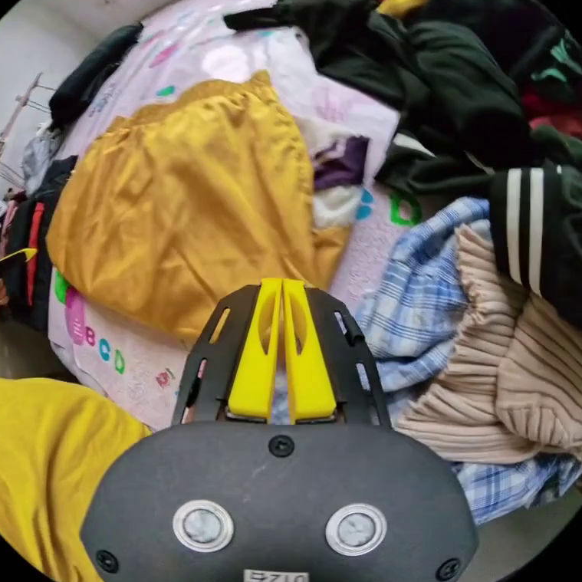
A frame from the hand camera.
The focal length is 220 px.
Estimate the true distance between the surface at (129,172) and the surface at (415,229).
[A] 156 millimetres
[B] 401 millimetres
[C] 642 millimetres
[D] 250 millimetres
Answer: B
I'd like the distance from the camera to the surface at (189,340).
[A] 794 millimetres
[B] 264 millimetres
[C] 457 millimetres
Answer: B
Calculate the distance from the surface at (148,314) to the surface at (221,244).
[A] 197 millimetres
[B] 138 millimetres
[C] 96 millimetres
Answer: B
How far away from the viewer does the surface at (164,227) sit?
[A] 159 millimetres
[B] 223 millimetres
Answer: B
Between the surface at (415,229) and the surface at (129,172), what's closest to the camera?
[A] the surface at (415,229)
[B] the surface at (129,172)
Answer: A
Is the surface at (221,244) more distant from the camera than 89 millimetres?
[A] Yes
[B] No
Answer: A
